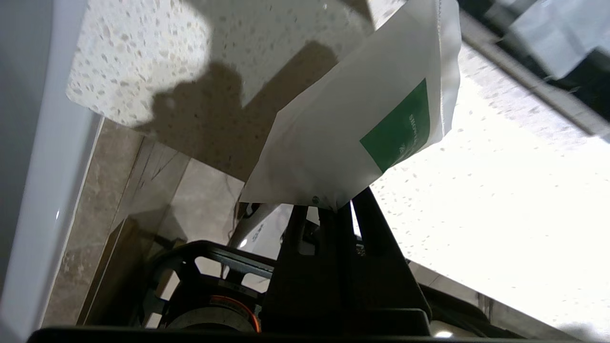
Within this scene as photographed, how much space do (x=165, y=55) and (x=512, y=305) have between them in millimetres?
343

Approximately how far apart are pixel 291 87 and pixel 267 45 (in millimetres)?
28

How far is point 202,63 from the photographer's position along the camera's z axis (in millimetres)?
186

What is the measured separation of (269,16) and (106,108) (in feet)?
0.388

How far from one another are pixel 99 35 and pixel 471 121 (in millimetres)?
237

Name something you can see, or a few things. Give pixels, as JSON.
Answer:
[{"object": "packet", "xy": [352, 128]}]

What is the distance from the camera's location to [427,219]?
0.238 meters

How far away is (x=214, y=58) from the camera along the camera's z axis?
0.607 ft

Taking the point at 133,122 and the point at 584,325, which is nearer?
the point at 133,122

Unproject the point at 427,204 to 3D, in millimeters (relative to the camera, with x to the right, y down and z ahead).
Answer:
(92, 20, 232)

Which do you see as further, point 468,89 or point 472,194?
point 472,194

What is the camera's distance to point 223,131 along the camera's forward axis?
20.4cm

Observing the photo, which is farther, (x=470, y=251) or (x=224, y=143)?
(x=470, y=251)

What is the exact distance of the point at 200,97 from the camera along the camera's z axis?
19.4cm

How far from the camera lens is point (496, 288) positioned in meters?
0.270

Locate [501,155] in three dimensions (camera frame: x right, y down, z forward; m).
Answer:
(0.140, -0.016, 0.219)

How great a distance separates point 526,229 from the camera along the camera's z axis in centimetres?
24.7

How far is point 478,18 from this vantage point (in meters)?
0.179
